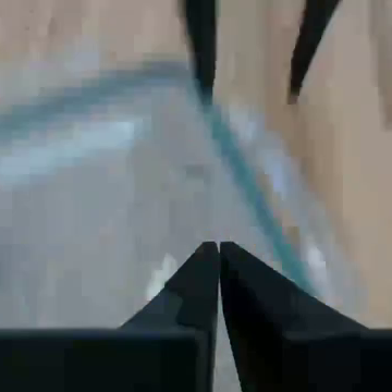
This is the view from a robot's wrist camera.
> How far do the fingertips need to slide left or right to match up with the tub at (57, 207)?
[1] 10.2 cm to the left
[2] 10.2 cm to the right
[1] 10.2 cm to the left
